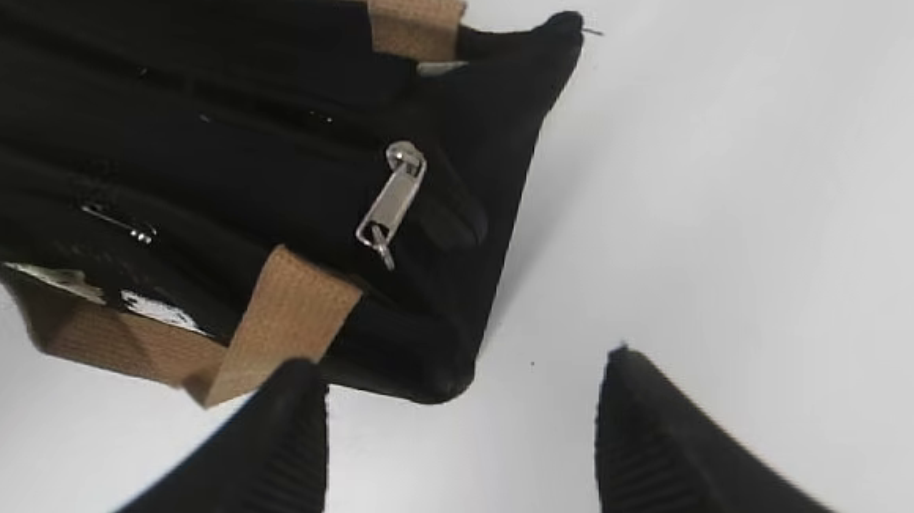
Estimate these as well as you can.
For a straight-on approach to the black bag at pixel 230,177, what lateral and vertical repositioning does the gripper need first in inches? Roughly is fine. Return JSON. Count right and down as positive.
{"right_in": -2, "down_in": 0}
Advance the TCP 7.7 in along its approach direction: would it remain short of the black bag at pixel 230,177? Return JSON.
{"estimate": false}
